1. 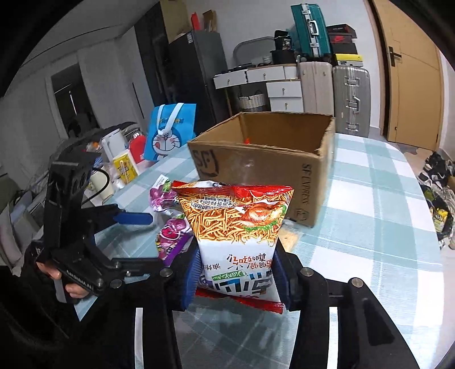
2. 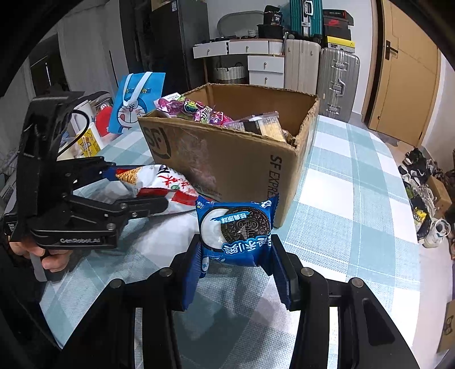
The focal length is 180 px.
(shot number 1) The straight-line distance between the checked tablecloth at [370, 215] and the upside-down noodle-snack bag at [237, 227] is 20.8 cm.
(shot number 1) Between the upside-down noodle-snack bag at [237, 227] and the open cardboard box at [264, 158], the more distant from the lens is the open cardboard box.
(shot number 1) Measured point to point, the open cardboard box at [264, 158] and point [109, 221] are 22.3 cm apart.
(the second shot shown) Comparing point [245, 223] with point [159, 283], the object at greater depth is point [245, 223].
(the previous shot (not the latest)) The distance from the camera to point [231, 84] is 158.7 cm.
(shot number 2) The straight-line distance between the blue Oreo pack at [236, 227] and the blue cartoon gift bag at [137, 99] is 64.1 cm.
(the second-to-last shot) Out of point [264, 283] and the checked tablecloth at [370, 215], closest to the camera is point [264, 283].
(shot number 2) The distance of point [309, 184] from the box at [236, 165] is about 12.5 cm.
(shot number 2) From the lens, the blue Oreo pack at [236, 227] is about 10.5 cm away.
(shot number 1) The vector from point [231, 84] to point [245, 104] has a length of 26.5 cm.
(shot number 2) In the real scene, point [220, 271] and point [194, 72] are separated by 209.1 cm, point to point.
